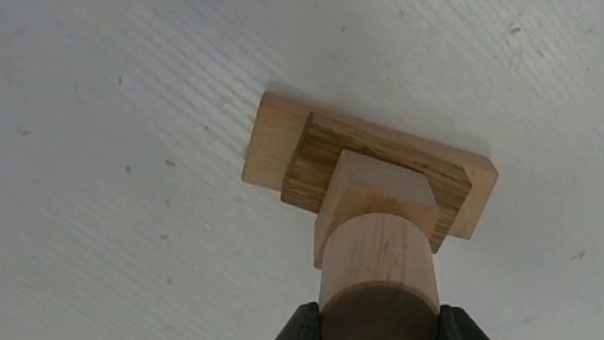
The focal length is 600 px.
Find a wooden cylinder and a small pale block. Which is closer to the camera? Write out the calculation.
Wooden cylinder: at (377, 296), depth ≈ 13.1 cm
Small pale block: at (368, 184), depth ≈ 17.0 cm
Compare the depths: 13.1 < 17.0
Closer: wooden cylinder
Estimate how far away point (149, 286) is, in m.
0.241
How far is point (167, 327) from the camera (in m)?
0.251
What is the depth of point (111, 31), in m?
0.194
